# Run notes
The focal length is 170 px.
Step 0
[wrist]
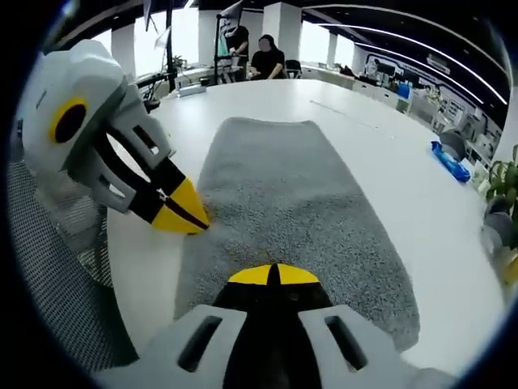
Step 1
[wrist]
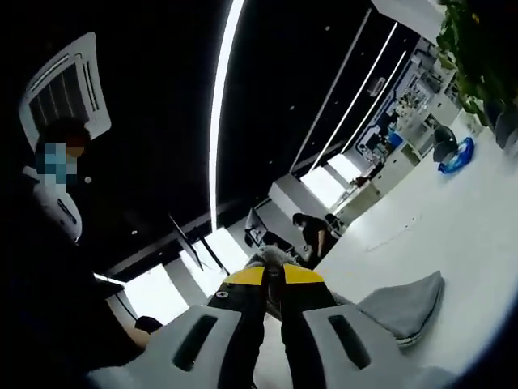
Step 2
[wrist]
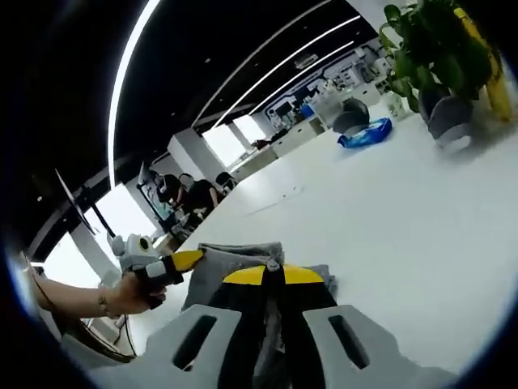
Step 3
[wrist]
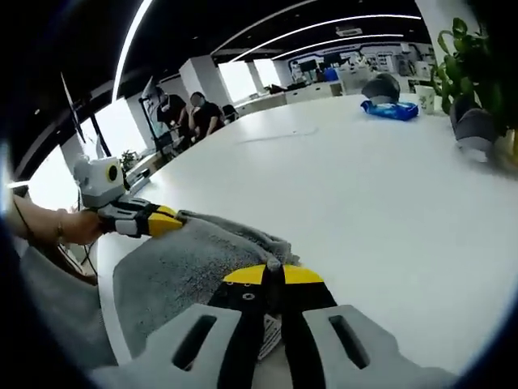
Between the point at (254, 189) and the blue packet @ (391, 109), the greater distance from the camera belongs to the blue packet @ (391, 109).
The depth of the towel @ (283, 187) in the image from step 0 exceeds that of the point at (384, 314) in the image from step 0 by 0.100m.
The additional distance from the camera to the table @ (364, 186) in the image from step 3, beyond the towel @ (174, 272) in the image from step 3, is 0.050m.
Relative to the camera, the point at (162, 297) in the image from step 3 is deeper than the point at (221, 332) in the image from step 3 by 0.075m.
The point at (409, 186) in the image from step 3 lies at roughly 0.151m from the camera.
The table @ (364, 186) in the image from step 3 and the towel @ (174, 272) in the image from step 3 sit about 0.229m from each other.
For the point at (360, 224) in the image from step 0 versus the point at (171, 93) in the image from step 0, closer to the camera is the point at (360, 224) in the image from step 0.
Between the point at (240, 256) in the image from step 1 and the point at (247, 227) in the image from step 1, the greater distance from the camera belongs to the point at (240, 256) in the image from step 1.
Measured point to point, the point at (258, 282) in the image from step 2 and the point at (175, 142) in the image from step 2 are 4.947m apart.
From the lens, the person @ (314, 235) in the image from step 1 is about 2.381m away.
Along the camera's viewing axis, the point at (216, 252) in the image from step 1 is 4.571m out.
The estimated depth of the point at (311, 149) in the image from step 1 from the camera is 5.277m.
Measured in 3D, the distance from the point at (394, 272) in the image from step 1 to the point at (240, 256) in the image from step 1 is 4.859m.
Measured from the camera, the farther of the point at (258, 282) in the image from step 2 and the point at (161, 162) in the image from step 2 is the point at (161, 162) in the image from step 2.
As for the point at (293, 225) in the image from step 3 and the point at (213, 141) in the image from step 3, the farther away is the point at (213, 141) in the image from step 3.
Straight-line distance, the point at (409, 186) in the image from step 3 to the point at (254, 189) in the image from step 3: 0.218m.
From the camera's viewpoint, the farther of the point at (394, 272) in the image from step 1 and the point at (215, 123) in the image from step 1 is the point at (215, 123) in the image from step 1.
